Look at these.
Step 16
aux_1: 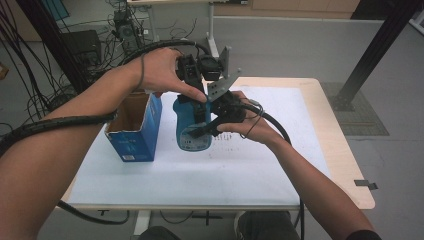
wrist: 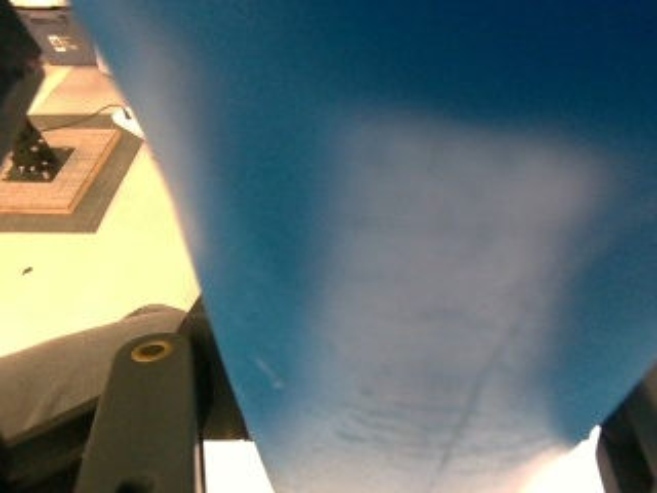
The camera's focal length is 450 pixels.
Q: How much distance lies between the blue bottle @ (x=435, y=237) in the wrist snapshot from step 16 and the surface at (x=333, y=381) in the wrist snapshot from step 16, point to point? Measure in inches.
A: 1.2 inches.
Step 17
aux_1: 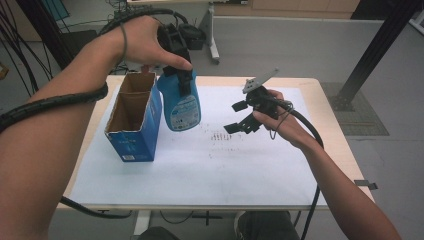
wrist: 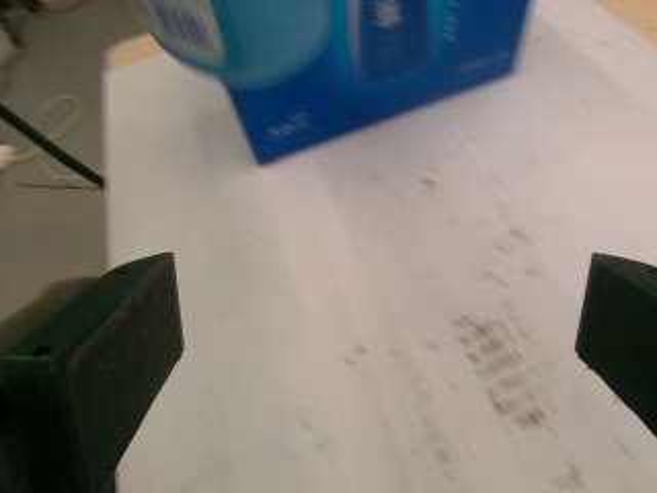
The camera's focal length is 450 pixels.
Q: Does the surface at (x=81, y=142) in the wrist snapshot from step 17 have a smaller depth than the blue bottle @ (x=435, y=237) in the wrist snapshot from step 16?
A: No.
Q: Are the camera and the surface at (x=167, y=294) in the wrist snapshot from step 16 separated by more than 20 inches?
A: Yes.
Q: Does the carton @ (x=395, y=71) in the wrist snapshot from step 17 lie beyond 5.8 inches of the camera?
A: Yes.
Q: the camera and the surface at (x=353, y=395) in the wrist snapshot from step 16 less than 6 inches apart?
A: Yes.
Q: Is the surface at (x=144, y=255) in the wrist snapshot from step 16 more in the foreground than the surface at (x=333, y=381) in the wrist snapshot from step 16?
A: No.
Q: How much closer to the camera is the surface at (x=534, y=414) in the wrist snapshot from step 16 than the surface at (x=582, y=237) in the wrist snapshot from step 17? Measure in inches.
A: 9.3 inches.
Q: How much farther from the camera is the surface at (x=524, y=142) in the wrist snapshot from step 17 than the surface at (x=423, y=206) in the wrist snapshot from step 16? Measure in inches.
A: 12.3 inches.
